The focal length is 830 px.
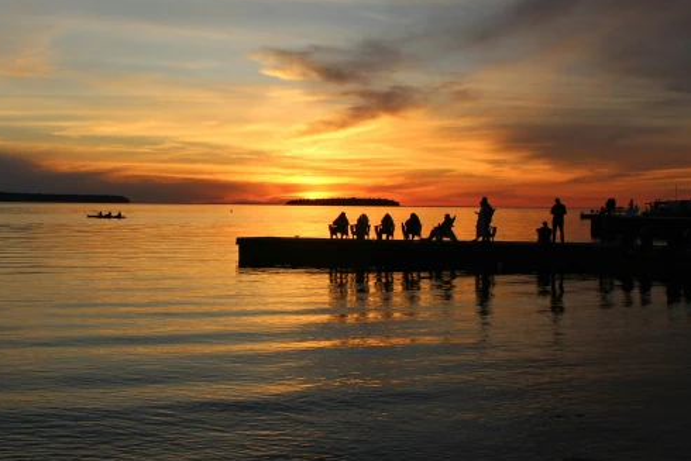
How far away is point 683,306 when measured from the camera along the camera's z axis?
95.6 ft

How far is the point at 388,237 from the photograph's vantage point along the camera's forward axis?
4947 cm

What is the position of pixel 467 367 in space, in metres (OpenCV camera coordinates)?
(2.50, 2.80, 17.38)

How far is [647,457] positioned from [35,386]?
1044 centimetres

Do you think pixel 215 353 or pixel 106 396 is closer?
pixel 106 396

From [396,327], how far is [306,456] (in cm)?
1205

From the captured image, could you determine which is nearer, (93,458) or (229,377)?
(93,458)

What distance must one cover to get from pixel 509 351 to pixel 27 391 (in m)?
10.4

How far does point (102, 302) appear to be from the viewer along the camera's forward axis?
93.7 ft

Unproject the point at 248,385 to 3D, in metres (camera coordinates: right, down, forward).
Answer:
(-1.80, 2.87, 15.53)

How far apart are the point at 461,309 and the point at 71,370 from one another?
1407 centimetres

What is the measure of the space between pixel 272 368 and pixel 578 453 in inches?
284

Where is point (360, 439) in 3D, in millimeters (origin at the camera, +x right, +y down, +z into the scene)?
(207, 3017, 12267)

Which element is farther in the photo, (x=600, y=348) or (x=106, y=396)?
(x=600, y=348)

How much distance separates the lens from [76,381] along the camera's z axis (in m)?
15.7

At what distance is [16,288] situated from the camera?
32386 mm

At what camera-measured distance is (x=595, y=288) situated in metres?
35.3

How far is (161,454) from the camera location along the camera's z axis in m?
11.4

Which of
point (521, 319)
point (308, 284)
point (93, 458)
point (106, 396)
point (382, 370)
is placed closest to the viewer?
point (93, 458)

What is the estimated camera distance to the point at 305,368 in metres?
17.2

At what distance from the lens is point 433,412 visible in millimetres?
13743

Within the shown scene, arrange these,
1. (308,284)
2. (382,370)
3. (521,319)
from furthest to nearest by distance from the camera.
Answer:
(308,284)
(521,319)
(382,370)

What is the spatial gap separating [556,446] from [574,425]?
1.20 meters
